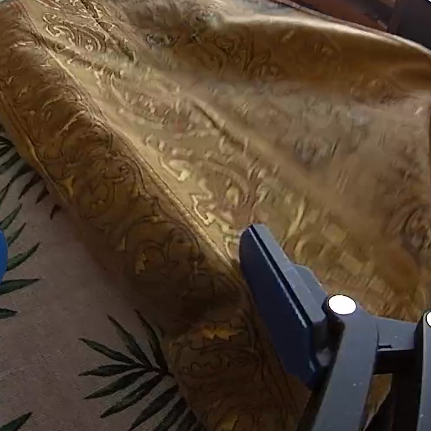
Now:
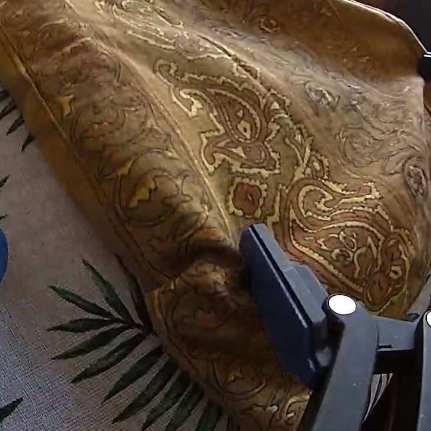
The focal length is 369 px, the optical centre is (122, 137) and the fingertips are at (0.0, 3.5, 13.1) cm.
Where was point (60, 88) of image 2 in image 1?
[63, 170]
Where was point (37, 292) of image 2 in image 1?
[69, 343]
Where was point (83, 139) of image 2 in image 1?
[86, 217]
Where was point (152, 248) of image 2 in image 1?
[163, 303]
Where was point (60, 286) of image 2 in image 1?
[89, 338]
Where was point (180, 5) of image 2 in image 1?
[177, 69]
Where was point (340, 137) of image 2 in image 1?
[337, 183]
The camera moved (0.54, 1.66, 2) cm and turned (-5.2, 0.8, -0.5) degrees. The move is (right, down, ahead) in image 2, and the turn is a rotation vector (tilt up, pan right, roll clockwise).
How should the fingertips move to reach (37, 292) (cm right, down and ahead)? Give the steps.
Match in image 1: (69, 343)
Lens distortion: significant, but it mostly cancels in the depth
Corrected for the turn = (69, 343) rotated by (5.2, -0.8, 0.5) degrees = (65, 301)
Parallax in x = 65 − 37 = 28 px
Pixels from centre = 65 − 122 = -57 px
Depth = (focal length × move right − pixels from centre × move ahead) / parallax = (369 × 0.54 − (-57) × 2) / 28 = (199.26 − (-114)) / 28 = 313.26 / 28 = 11.2 cm
Right of the camera ≈ -2.8 cm
Down from the camera ≈ 5.1 cm
Offset = (right, down, depth) − fingertips = (-2.8, 5.1, 11.2) − (0.0, 3.5, 13.1) = (-2.8, 1.6, -1.9) cm
Is that point where the fingertips would close? maybe
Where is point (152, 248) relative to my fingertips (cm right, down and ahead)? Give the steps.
Match in image 1: (163, 303)
Lens distortion: too large to triangulate
Depth by eye ≈ 11.3 cm
Right of the camera = (x − centre x) × depth / focal length = (152 − 122) × 11.3 / 369 = 0.9 cm
Down from the camera = (y − centre y) × depth / focal length = (248 − 137) × 11.3 / 369 = 3.4 cm
Offset = (right, down, depth) − fingertips = (0.9, 3.4, 11.3) − (0.0, 3.5, 13.1) = (0.9, -0.1, -1.8) cm
Is that point where the fingertips would close? yes
